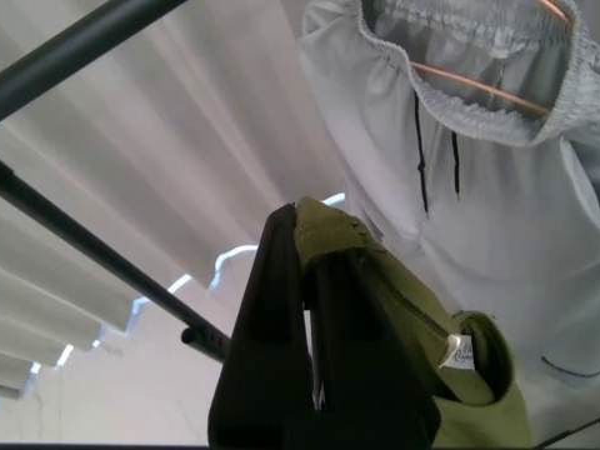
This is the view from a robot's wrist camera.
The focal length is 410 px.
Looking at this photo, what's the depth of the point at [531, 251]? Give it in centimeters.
55.4 cm.
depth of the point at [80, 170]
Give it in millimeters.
It's roughly 991 mm from the lens.
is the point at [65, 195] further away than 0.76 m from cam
yes
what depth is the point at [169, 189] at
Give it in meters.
1.186 m, roughly.
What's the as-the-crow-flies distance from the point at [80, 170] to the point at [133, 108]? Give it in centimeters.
I get 21.9 cm.
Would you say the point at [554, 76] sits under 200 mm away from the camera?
no
